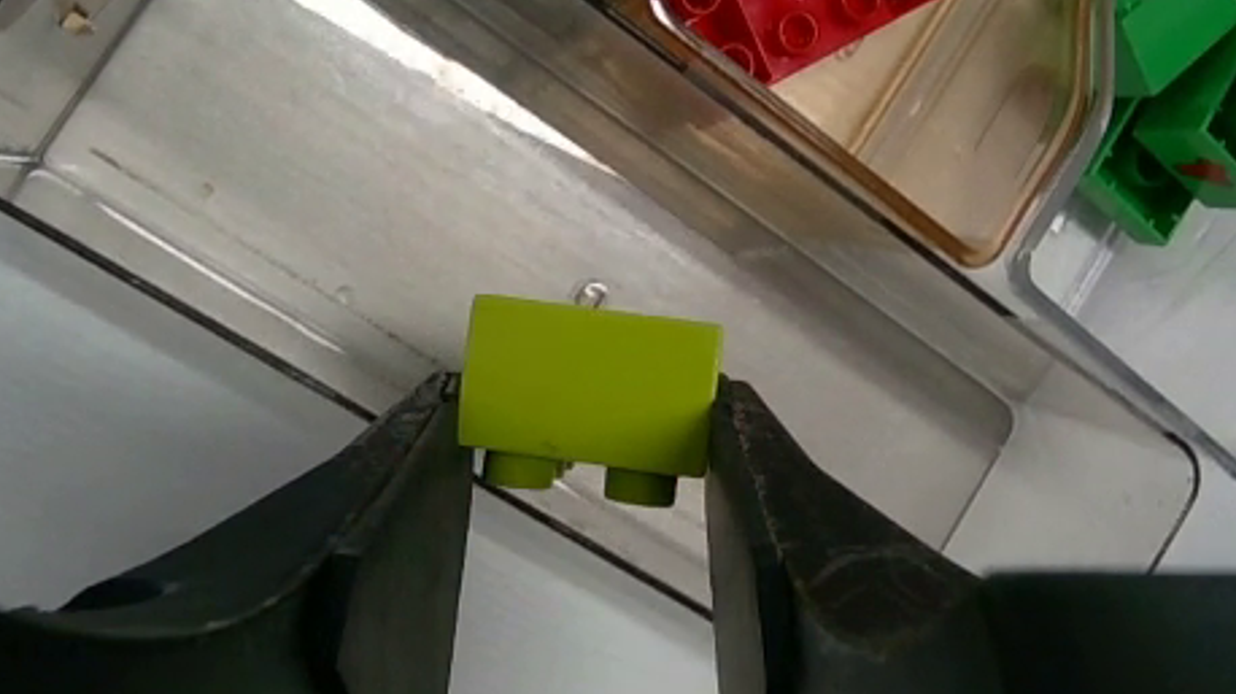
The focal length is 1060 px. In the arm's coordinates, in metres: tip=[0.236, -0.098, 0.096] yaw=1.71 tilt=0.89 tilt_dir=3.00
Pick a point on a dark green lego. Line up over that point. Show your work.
Dark green lego: pixel (1177, 4)
Where the gripper would land: (589, 402)
Gap right in the image ≈ 0.145 m
Gap up in the image ≈ 0.076 m
Image right, in the arm's axes = (cos(yaw), sin(yaw)) = (cos(1.71), sin(1.71)) = (-0.139, 0.990)
Image up, in the arm's axes = (-sin(yaw), cos(yaw)) = (-0.990, -0.139)
Move = gap right · image right + gap up · image up = 0.145 · (-0.139, 0.990) + 0.076 · (-0.990, -0.139) = (-0.095, 0.133) m
New position = tip + move = (0.236, -0.098) + (-0.095, 0.133) = (0.141, 0.035) m
Distance to move = √((-0.095)² + 0.133²) = 0.163 m
Lined up before moving (within 0.02 m)? 0.163 ≥ 0.02, so no
